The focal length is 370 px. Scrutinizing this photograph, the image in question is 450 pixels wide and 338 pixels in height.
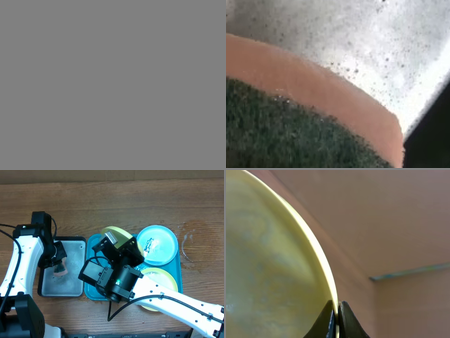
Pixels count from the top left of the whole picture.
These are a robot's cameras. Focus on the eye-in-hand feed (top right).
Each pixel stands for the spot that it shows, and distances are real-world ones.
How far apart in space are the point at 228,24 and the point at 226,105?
0.087 metres

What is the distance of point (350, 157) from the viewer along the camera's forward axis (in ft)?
0.317

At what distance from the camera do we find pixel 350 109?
98 mm

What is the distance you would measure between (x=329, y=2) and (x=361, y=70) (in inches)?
1.46

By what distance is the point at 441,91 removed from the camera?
0.198 meters

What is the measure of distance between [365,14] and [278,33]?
4.0 centimetres

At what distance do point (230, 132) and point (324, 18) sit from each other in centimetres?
9.7

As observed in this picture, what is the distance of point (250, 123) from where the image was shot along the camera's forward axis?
8.7 centimetres

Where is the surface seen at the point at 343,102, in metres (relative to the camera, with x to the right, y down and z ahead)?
(0.001, 0.005, 0.097)

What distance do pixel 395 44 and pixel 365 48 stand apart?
0.047 ft

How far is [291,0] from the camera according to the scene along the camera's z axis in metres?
0.166

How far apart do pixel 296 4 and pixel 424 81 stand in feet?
0.246

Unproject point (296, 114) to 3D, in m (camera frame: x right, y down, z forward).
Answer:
(-0.010, 0.007, 0.090)

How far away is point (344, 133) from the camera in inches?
3.76

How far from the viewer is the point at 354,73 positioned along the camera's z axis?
186 mm

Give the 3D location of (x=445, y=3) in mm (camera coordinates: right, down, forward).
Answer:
(46, -36, 184)

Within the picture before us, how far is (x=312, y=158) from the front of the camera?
0.093 m

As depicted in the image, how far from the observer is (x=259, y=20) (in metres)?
0.166
